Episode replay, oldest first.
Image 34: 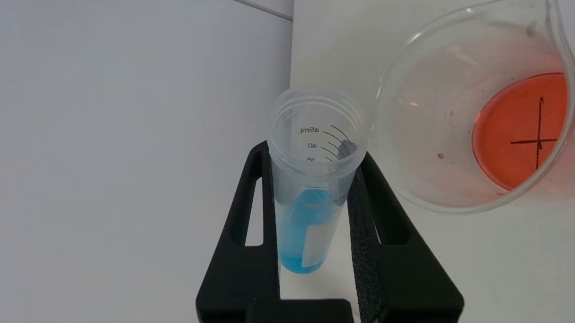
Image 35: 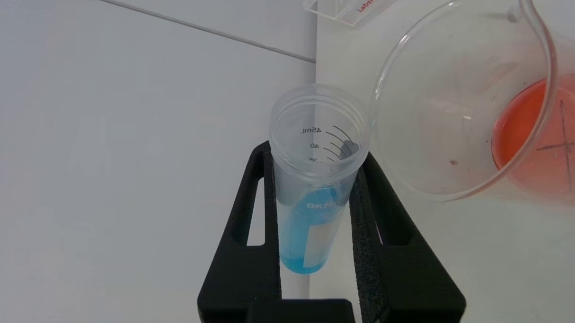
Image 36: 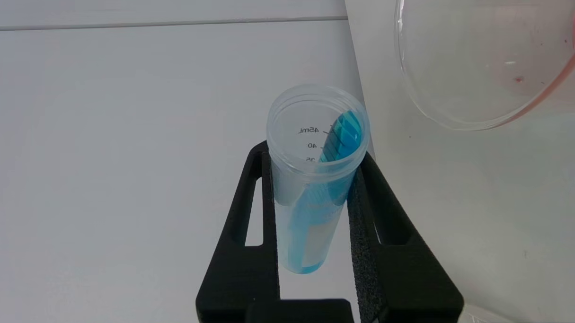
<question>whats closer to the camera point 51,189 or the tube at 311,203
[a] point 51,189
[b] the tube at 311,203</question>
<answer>b</answer>
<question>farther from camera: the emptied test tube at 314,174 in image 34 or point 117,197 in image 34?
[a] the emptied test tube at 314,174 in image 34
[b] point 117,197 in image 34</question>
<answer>b</answer>
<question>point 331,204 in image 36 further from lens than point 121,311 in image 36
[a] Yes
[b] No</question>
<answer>b</answer>
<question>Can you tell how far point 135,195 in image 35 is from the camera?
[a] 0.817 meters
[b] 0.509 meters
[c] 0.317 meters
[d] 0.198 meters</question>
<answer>c</answer>
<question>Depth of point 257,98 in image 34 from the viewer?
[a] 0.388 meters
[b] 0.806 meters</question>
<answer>a</answer>
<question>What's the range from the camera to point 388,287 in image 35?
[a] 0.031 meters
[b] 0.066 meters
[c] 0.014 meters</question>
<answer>b</answer>
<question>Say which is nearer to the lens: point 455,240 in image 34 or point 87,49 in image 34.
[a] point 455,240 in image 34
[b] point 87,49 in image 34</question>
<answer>a</answer>
